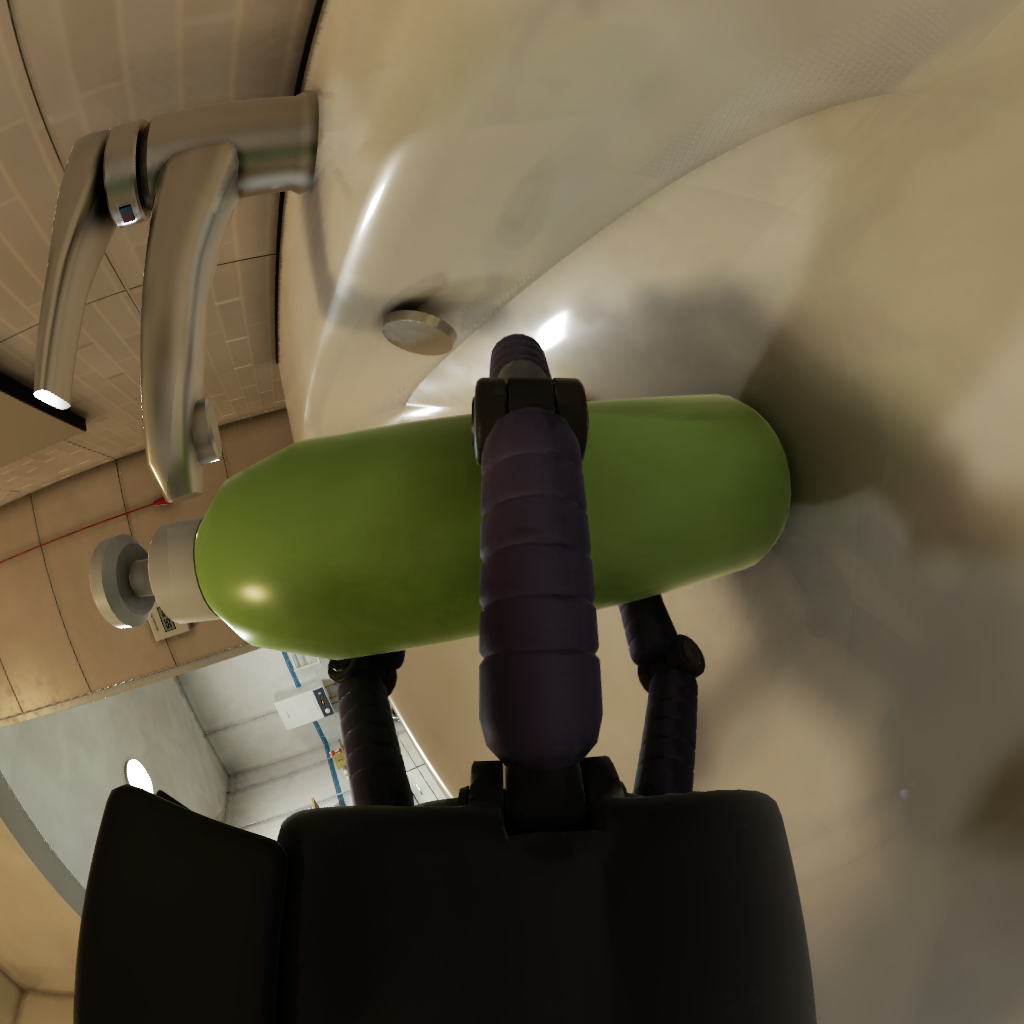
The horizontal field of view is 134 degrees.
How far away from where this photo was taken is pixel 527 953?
23 mm

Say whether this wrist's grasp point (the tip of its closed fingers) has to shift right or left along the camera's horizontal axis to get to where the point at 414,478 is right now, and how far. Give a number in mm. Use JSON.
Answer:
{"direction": "left", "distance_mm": 20}

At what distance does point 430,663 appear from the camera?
14.27 inches

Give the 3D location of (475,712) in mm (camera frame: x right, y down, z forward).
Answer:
(-27, 149, 303)

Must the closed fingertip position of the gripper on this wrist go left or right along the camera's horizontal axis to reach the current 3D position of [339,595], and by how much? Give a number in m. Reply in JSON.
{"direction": "left", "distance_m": 0.034}

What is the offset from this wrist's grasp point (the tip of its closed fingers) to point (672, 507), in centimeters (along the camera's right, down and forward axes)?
(3.3, 0.0, -4.1)

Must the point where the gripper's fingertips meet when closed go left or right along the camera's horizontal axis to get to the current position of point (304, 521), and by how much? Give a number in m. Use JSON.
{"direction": "left", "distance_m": 0.040}

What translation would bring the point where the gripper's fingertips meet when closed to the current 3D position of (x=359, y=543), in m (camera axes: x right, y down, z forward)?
(-0.029, 0.007, -0.054)

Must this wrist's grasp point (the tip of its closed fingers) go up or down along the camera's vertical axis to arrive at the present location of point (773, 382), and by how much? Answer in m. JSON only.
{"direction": "up", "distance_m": 0.039}

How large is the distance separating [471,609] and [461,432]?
0.119 feet

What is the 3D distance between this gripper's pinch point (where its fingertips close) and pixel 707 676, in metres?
0.105

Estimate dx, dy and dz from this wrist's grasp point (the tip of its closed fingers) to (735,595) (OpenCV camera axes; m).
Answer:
(0.083, 0.033, 0.018)

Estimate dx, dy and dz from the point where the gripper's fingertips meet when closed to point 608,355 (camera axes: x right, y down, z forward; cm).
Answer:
(4.0, -6.5, 4.4)

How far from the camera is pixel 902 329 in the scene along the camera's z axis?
2.84 inches

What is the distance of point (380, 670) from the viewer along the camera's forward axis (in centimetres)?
11.2

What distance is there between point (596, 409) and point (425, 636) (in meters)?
0.064

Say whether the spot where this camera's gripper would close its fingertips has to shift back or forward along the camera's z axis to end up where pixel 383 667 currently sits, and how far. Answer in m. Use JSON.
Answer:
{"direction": "back", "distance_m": 0.017}

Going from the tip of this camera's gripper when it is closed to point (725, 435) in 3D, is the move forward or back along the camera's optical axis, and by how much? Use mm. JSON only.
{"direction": "back", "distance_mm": 35}

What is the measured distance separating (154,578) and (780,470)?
15.6 cm

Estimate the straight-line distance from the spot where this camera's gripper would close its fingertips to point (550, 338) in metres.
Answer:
0.104
